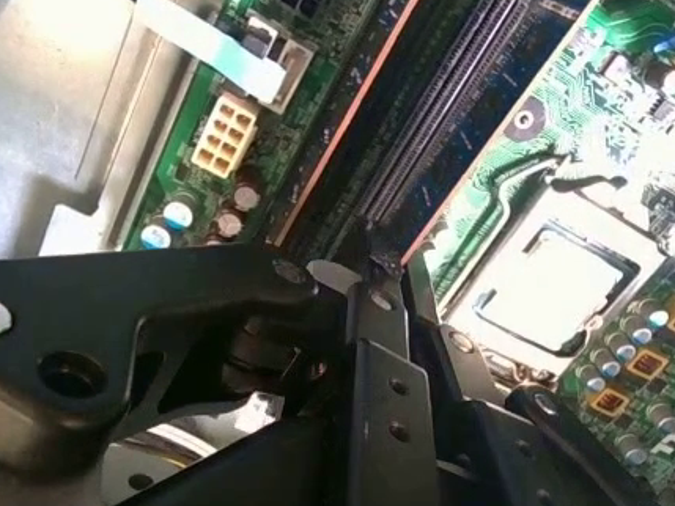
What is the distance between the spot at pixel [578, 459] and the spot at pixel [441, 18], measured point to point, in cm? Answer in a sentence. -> The actual distance between the spot at pixel [578, 459] and the spot at pixel [441, 18] is close to 11 centimeters.
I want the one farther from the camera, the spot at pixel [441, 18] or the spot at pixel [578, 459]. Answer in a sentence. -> Given the spot at pixel [441, 18] and the spot at pixel [578, 459], the farther one from the lens is the spot at pixel [441, 18].
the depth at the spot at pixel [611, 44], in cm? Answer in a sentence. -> The estimated depth of the spot at pixel [611, 44] from the camera is 16 centimeters.
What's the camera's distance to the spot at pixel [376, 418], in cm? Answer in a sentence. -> The distance between the lens and the spot at pixel [376, 418] is 8 centimeters.
